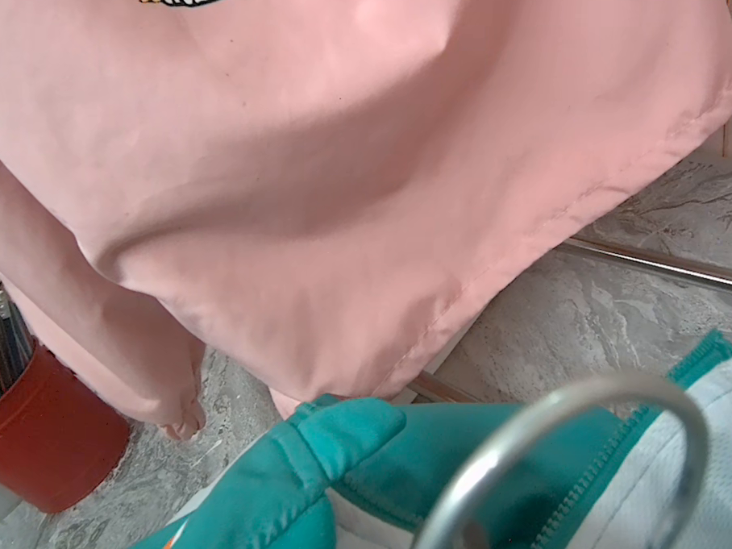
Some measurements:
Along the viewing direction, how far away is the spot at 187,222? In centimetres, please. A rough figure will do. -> The camera is 26 centimeters from the spot at 187,222.
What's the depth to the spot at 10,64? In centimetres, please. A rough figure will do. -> It's about 23 centimeters away.
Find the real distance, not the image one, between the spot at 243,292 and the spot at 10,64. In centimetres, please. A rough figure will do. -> About 13 centimeters, straight-line.
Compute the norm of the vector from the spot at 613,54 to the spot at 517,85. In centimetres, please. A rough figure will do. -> They're about 5 centimeters apart.
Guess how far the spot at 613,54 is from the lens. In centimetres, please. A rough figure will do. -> Approximately 27 centimeters.
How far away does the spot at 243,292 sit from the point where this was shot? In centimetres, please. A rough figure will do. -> Approximately 29 centimeters.
